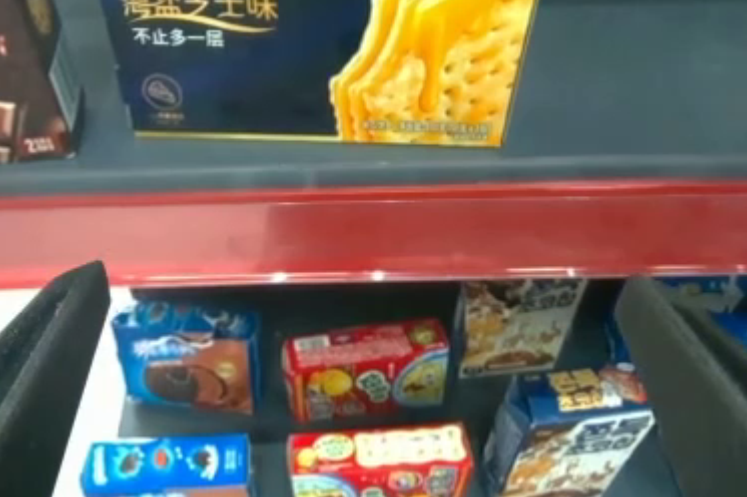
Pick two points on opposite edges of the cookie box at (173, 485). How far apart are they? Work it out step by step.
Physical size ≈ 13.1 cm
Edges: (83, 490), (249, 482)
Apparent size = √((249 - 83)² + (490 - 482)²) = 166 px
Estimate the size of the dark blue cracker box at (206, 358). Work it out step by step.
Physical size ≈ 12.9 cm
Edges: (118, 347), (259, 365)
Apparent size = √((259 - 118)² + (365 - 347)²) = 142 px
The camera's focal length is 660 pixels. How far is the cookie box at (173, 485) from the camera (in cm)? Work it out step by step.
Depth = focal length × physical size / apparent size = 660 × 13.1 / 166 = 52.1 cm
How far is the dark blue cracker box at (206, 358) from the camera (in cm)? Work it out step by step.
Depth = focal length × physical size / apparent size = 660 × 12.9 / 142 = 60.0 cm
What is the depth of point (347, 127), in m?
0.271
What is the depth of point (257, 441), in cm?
62.7
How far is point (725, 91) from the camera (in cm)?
29.3
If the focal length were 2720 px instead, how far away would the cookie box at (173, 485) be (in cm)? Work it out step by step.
Depth = focal length × physical size / apparent size = 2720 × 13.1 / 166 = 214.7 cm
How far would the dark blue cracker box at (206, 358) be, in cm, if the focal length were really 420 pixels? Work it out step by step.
Depth = focal length × physical size / apparent size = 420 × 12.9 / 142 = 38.2 cm
